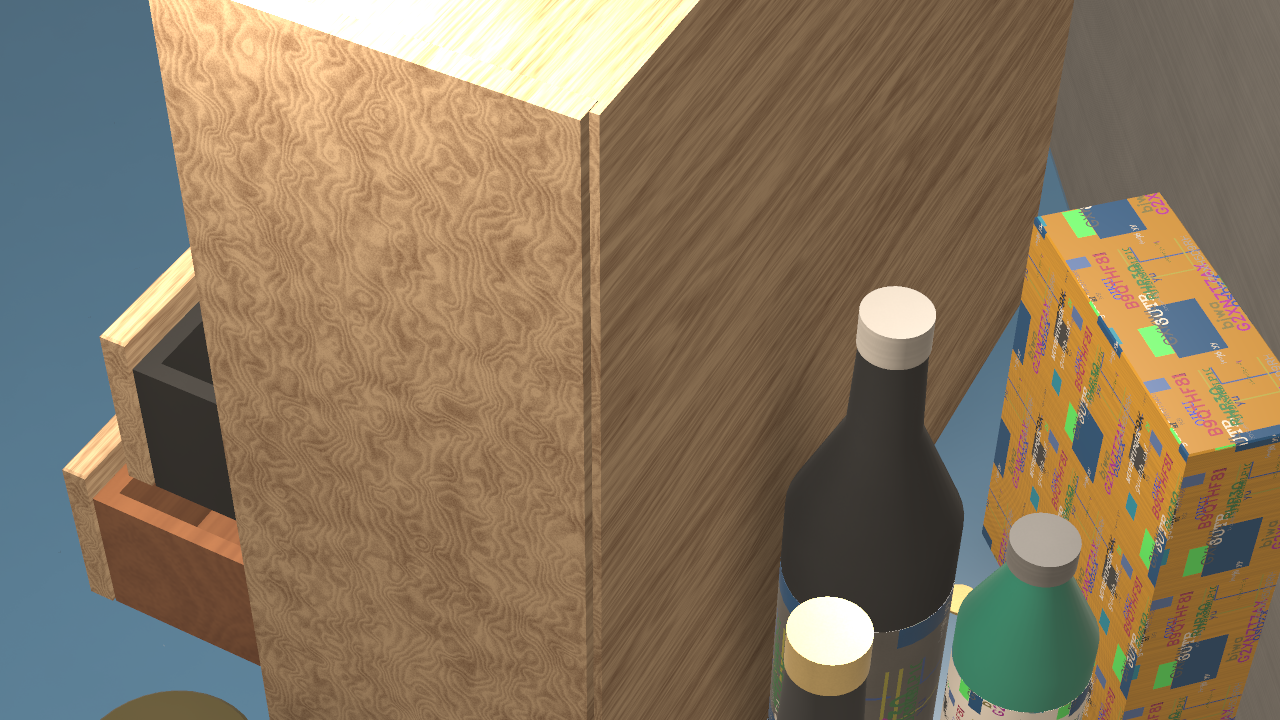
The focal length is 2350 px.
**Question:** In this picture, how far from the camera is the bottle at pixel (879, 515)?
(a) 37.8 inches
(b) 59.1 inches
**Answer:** a

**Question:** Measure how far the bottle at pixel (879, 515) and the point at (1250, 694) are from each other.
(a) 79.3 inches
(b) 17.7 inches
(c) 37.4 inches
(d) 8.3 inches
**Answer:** c

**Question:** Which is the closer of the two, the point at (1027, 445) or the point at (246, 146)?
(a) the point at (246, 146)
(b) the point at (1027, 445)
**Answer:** a

